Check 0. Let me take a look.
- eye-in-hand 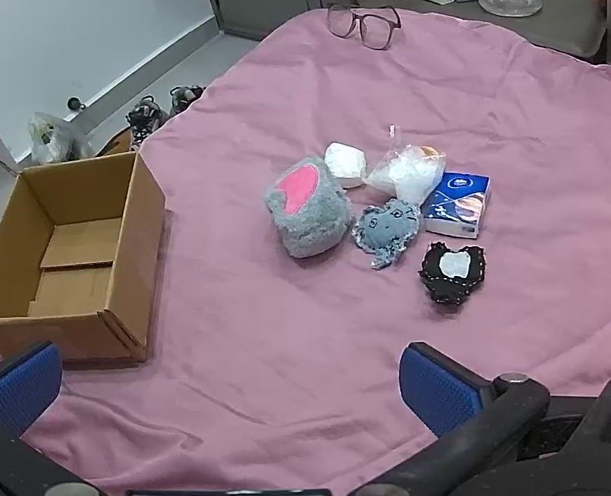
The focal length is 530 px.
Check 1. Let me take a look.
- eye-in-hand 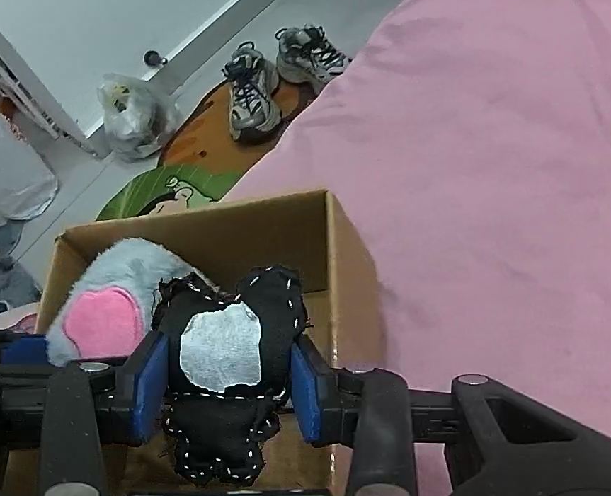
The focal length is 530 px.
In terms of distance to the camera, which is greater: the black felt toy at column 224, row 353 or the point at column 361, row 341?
The point at column 361, row 341.
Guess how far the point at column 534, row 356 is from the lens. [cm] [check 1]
25.4 cm.
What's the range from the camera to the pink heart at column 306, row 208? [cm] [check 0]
47.6 cm.
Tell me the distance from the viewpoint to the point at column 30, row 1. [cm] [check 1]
97.9 cm.
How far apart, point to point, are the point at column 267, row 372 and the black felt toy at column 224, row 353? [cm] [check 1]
1.2 cm.
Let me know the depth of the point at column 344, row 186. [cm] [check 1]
35.6 cm.
